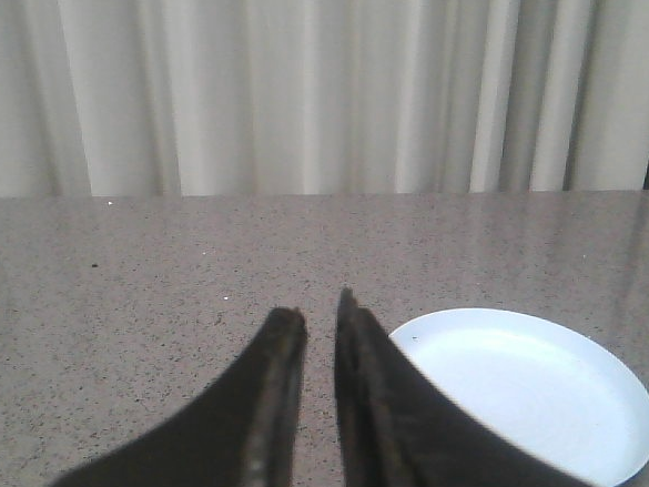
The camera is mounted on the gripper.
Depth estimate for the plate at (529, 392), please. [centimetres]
40.2 cm, roughly.
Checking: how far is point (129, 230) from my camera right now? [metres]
About 0.674 m.
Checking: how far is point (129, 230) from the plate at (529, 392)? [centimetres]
49.2 cm or so.
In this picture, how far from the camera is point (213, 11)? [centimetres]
That's 68.4 cm.
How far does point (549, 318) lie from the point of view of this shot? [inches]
About 19.2 in from the camera.
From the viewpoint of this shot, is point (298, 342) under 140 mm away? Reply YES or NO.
YES
